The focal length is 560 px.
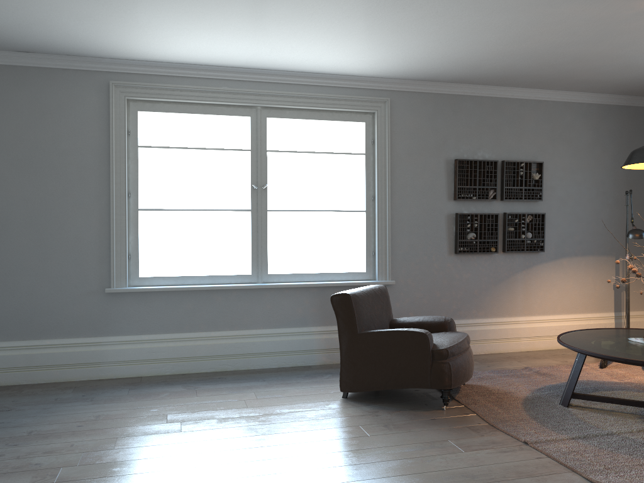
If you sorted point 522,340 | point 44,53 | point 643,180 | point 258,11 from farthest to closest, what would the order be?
1. point 643,180
2. point 522,340
3. point 44,53
4. point 258,11

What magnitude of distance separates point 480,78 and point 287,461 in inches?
159

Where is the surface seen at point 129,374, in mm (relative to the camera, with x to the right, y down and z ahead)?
(-1665, 1184, 4832)

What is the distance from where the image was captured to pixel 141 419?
3701 millimetres

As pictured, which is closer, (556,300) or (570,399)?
(570,399)

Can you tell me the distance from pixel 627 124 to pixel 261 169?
13.6 feet

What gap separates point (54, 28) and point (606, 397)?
470 centimetres

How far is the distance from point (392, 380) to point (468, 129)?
2929mm

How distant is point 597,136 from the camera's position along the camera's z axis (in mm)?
6106

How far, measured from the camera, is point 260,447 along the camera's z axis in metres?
3.20

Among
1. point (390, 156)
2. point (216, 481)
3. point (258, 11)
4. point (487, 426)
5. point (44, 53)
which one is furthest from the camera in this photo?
point (390, 156)

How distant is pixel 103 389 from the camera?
4442 millimetres

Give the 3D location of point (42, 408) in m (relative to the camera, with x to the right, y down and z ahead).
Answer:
(-1.99, 1.21, 3.96)

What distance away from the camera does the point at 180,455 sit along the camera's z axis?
3096 mm

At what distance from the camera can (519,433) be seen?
11.1 ft

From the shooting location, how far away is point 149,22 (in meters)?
3.96

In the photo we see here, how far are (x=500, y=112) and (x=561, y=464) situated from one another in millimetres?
3855

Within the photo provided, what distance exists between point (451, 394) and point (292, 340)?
5.34 feet

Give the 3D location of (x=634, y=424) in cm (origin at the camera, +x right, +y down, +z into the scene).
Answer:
(197, 118, 351)

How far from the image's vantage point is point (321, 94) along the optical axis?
527 centimetres

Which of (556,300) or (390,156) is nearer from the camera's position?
(390,156)

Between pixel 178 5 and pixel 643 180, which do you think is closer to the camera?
pixel 178 5

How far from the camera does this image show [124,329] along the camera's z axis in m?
4.86
